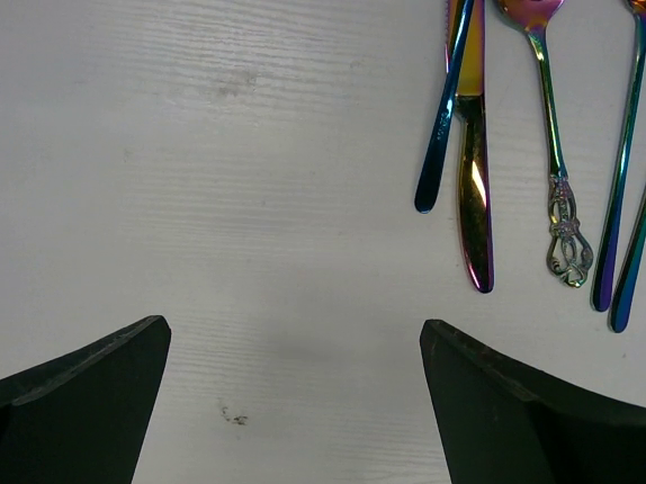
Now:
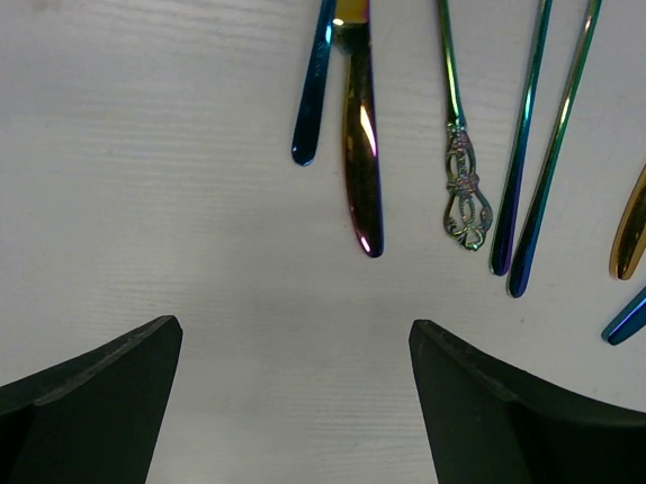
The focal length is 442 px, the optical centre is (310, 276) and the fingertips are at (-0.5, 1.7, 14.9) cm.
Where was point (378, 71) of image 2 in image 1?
[490, 133]
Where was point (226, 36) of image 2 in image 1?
[364, 109]
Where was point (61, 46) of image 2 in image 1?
[233, 121]
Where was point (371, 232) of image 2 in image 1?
[482, 270]
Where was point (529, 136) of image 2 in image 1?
[625, 185]
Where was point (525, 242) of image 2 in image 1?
[624, 280]
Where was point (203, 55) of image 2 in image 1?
[344, 125]
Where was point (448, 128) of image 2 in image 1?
[551, 179]
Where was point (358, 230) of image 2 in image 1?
[470, 268]
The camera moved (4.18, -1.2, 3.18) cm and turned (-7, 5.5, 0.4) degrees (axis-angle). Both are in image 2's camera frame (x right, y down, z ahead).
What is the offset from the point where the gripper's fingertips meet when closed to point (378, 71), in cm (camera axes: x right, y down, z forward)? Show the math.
In image 1: (490, 133)
Lens distortion: small
With the camera's turn undone = (490, 133) rotated by (7, -5.5, -0.4) degrees = (448, 76)
Disparity in x = 448 - 378 = 70 px
Pixels from centre = 448 - 310 = 138 px
Depth = (focal length · move right - pixels from centre · move ahead) / disparity = (442 · 4.18 - 138 · 3.18) / 70 = (1847.56 - 438.84) / 70 = 1408.72 / 70 = 20.1 cm
Right of the camera = (x - centre x) · depth / focal length = (378 - 310) · 20.1 / 442 = 3.1 cm
Down from the camera = (y - centre y) · depth / focal length = (71 - 276) · 20.1 / 442 = -9.3 cm
From the fingertips = (right, down, depth) - fingertips = (3.1, -9.3, 20.1) - (-0.5, 1.7, 14.9) = (3.6, -11.0, 5.2) cm
Is that point where the fingertips would close? no
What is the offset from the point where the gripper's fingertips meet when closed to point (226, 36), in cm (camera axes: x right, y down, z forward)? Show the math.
In image 1: (364, 109)
Lens distortion: small
With the camera's turn undone = (364, 109) rotated by (7, -5.5, -0.4) degrees = (322, 45)
Disparity in x = 322 - 226 = 96 px
Pixels from centre = 322 - 310 = 12 px
Depth = (focal length · move right - pixels from centre · move ahead) / disparity = (442 · 4.18 - 12 · 3.18) / 96 = (1847.56 - 38.16) / 96 = 1809.4 / 96 = 18.8 cm
Right of the camera = (x - centre x) · depth / focal length = (226 - 310) · 18.8 / 442 = -3.6 cm
Down from the camera = (y - centre y) · depth / focal length = (36 - 276) · 18.8 / 442 = -10.2 cm
From the fingertips = (right, down, depth) - fingertips = (-3.6, -10.2, 18.8) - (-0.5, 1.7, 14.9) = (-3.1, -11.9, 3.9) cm
Is that point where the fingertips would close? no
